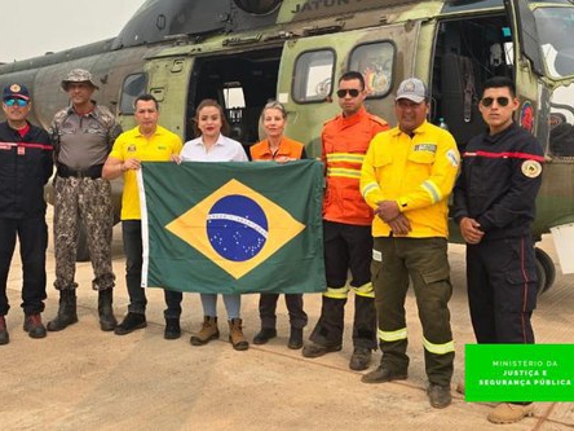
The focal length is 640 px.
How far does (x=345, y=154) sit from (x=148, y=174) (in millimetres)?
1616

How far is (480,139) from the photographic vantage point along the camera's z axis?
3.83 meters

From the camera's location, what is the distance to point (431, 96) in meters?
6.25

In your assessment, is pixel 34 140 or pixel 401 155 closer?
pixel 401 155

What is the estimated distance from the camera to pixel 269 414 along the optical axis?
3.61 m

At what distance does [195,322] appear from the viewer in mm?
5594

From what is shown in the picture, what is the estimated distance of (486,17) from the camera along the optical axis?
6.11 m

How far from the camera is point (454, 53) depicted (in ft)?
23.4

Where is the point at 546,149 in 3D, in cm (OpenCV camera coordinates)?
(223, -57, 566)

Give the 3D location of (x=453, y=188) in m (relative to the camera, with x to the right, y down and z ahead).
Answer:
(0.98, -0.16, 3.87)

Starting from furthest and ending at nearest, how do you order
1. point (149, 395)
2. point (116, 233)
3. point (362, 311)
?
point (116, 233) > point (362, 311) > point (149, 395)

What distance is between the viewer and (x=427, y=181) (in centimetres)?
374

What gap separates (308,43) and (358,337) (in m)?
3.57

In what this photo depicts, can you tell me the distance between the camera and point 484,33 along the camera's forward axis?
7556 mm

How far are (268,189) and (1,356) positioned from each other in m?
2.34

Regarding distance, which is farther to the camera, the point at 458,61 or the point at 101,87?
the point at 101,87

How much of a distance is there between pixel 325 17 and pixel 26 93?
11.5 ft

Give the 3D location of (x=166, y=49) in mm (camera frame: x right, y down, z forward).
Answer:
(-1563, -2135, 8122)

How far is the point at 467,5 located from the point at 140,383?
451cm

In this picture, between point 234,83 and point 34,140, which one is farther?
point 234,83

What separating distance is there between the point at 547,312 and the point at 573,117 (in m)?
1.81

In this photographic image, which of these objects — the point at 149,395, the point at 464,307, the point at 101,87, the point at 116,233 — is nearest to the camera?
the point at 149,395

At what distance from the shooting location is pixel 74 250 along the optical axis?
5324 mm
